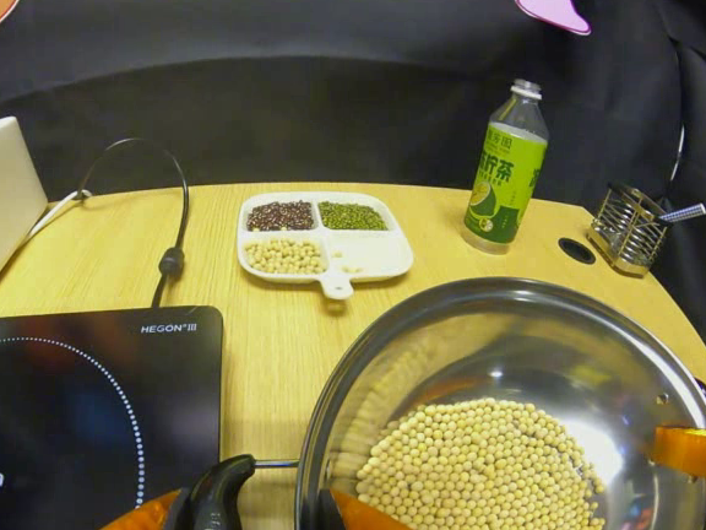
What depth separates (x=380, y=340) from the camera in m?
0.168

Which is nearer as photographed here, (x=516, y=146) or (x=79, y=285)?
(x=79, y=285)

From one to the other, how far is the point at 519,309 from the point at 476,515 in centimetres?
12.7

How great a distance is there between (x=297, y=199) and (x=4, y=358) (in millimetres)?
325

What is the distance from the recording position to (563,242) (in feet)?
1.422

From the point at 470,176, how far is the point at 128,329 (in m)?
0.594

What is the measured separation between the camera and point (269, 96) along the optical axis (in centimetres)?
48.1

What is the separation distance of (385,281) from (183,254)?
0.567ft

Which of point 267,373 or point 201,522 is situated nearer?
point 201,522

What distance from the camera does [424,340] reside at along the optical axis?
0.196 meters

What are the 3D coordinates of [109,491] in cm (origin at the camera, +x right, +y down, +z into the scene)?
(-9.6, 10.2, 11.0)

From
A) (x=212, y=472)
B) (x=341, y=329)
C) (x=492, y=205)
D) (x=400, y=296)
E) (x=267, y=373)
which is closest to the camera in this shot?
(x=212, y=472)

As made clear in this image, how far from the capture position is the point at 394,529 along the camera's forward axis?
0.306 ft

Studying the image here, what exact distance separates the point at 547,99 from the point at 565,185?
18.2 centimetres

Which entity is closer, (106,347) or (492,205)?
(106,347)

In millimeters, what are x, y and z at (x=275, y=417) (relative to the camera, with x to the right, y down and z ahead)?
(-42, 98, 204)

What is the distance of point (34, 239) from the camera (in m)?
0.332

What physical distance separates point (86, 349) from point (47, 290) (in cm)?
16.0

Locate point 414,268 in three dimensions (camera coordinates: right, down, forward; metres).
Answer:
(0.055, 0.002, 0.348)

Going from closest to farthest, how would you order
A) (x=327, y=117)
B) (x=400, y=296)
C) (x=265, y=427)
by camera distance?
(x=265, y=427) → (x=400, y=296) → (x=327, y=117)

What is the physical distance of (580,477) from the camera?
17.5 centimetres

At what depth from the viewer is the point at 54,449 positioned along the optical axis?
118 mm

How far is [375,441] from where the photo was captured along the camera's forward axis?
18.0 cm
